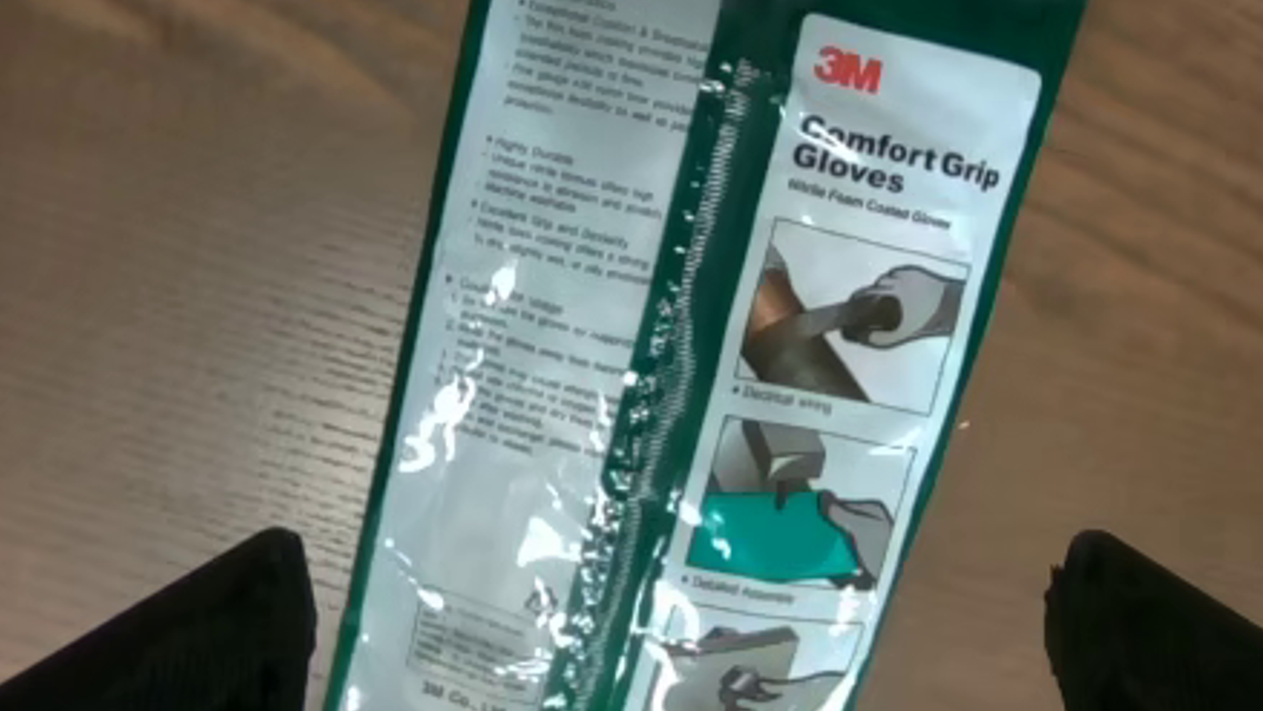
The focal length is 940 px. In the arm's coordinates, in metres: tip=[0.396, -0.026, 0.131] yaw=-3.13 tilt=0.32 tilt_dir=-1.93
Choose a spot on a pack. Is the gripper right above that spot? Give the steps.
Pack: pixel (778, 1)
Where the gripper would land: (612, 315)
Gap right in the picture ≈ 0.037 m
Gap up in the picture ≈ 0.072 m
Picture right, in the arm's axes = (cos(yaw), sin(yaw)) = (cos(-3.13), sin(-3.13)) = (-1.000, -0.012)
Picture up, in the arm's axes = (-sin(yaw), cos(yaw)) = (0.012, -1.000)
Move = gap right * picture right + gap up * picture up = 0.037 * (-1.000, -0.012) + 0.072 * (0.012, -1.000) = (-0.036, -0.072) m
Target = tip + move = (0.396, -0.026) + (-0.036, -0.072) = (0.360, -0.098) m
Length of the move = sqrt((-0.036)^2 + (-0.072)^2) = 0.080 m
Lined up (within 0.02 m)? 0.080 >= 0.02, so no
